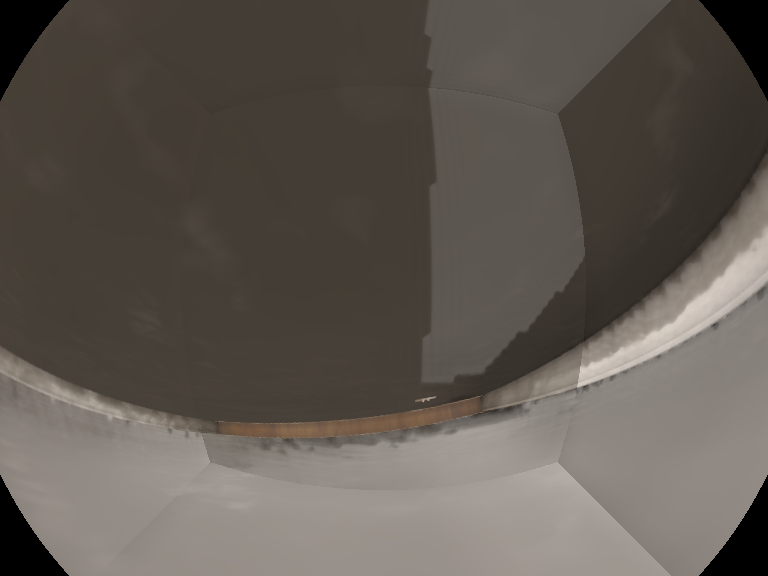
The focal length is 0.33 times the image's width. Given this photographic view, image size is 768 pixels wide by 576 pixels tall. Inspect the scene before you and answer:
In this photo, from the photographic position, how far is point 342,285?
141 millimetres

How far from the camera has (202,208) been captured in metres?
0.08

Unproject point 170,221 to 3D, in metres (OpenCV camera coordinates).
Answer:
(-0.089, -0.028, 0.078)

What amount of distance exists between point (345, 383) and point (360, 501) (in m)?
0.29

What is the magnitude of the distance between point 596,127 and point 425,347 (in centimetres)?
24.6

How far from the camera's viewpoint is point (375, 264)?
5.05 inches

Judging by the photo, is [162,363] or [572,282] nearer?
[572,282]

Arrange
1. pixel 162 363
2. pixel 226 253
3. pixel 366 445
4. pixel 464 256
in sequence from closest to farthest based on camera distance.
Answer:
1. pixel 226 253
2. pixel 464 256
3. pixel 162 363
4. pixel 366 445

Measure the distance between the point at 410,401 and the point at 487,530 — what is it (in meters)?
0.89

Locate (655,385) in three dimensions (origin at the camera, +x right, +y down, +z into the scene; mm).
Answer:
(239, 86, 123)

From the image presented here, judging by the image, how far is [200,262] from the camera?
0.10 m

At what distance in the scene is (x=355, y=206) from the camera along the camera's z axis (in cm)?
9.4

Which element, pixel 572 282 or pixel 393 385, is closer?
pixel 572 282

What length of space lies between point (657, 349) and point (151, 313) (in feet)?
2.39

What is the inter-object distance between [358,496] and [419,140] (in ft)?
0.59

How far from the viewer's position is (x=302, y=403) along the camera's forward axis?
1.925 ft

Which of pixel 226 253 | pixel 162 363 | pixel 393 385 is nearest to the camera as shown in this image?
pixel 226 253

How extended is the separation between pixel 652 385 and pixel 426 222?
256 millimetres

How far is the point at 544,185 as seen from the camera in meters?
0.09

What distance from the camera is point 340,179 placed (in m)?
0.08

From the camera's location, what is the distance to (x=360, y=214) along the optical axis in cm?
9.8

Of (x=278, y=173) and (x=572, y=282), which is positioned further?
(x=572, y=282)

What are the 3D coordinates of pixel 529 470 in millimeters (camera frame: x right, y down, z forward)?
(78, 97, 97)
